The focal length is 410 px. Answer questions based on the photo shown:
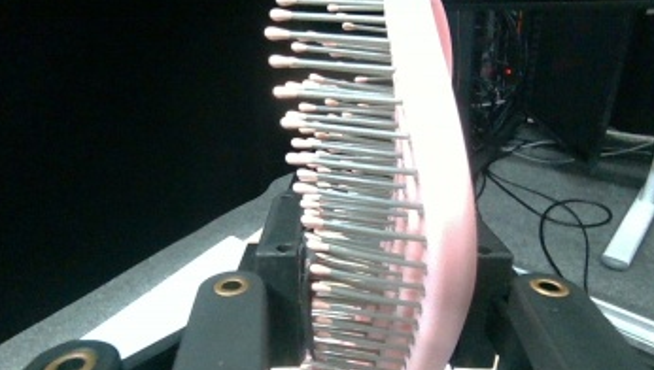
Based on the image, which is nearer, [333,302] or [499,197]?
[333,302]

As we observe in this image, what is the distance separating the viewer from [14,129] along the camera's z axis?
0.853 meters

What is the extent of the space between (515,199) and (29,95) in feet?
4.920

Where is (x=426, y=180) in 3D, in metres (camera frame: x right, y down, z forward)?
(0.015, -0.001, 0.063)

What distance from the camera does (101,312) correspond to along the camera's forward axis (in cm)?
110.8

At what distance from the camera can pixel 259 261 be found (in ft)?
0.253

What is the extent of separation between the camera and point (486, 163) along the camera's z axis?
1692mm

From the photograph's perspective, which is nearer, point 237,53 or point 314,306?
point 314,306

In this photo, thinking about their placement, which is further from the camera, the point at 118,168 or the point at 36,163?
the point at 118,168

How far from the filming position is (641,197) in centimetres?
135.8

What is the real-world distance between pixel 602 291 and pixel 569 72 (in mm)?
796

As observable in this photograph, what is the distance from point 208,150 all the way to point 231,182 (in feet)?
0.470

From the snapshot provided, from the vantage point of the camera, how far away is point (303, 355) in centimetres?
8.2

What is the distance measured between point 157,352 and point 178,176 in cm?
117.8

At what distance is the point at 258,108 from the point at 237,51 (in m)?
0.187

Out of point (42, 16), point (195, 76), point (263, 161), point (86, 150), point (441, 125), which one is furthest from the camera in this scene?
point (263, 161)

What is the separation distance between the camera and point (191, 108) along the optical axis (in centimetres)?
114.6

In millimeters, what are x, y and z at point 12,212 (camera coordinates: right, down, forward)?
(-692, 61, 892)

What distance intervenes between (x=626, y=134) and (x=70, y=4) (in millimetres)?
2016

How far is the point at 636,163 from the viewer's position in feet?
5.245

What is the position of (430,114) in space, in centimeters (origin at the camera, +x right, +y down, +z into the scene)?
(1.6, -1.1, 6.3)

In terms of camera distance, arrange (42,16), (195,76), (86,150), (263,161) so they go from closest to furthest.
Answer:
(42,16)
(86,150)
(195,76)
(263,161)

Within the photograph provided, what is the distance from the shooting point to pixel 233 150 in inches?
50.89
